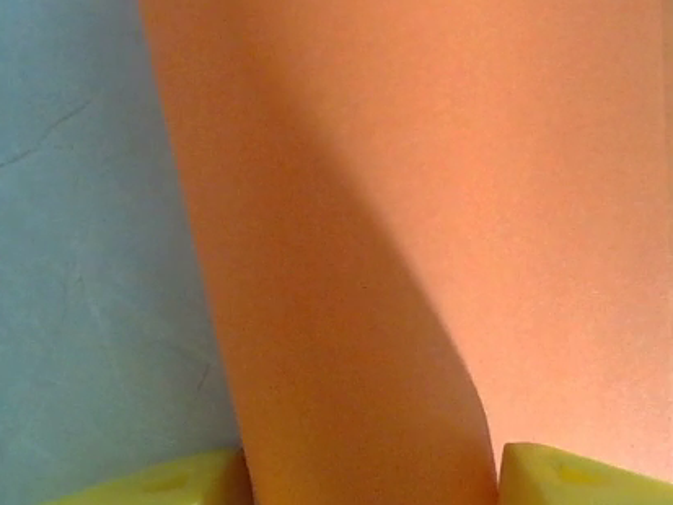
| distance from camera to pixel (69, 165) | 0.077 meters |
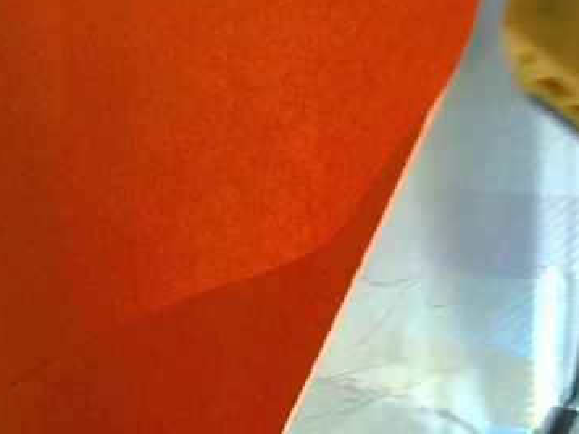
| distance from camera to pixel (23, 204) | 0.083 meters |
